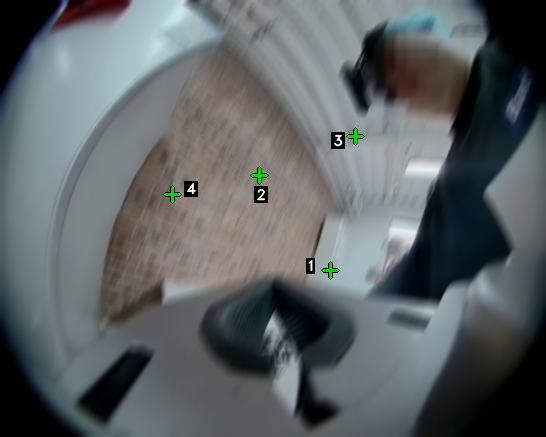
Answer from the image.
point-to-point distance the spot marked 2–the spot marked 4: 0.67 m.
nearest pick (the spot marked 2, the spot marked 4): The spot marked 4.
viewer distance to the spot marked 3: 1.60 m.
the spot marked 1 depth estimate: 2.04 m.
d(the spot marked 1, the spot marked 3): 2.25 m.
